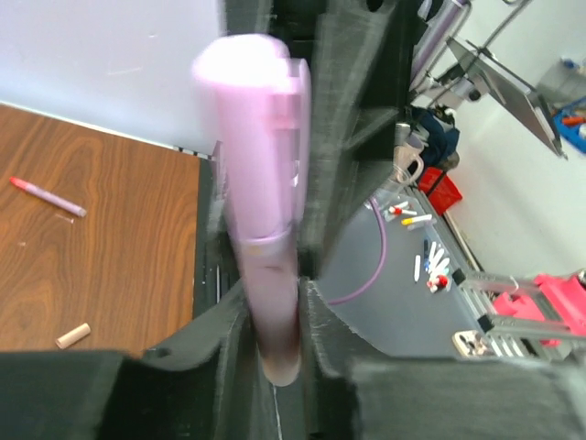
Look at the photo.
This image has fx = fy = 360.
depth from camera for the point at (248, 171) Approximately 7.7 centimeters
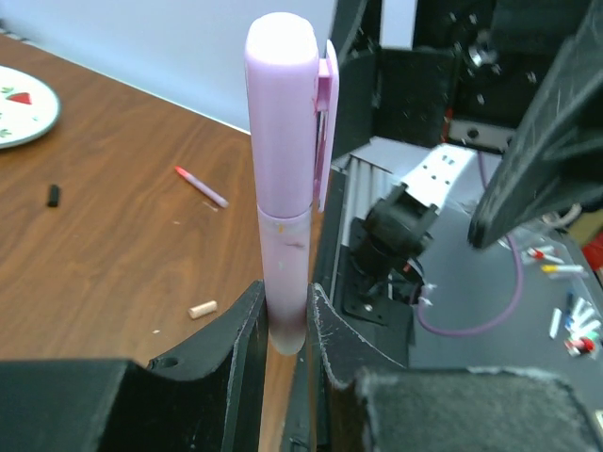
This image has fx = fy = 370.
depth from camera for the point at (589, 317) Approximately 67.8 centimeters
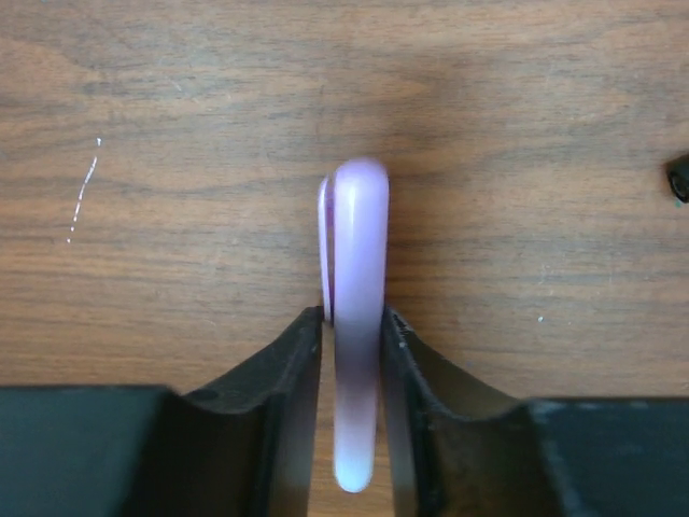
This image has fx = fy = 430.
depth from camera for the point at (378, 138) Approximately 13.2 centimeters
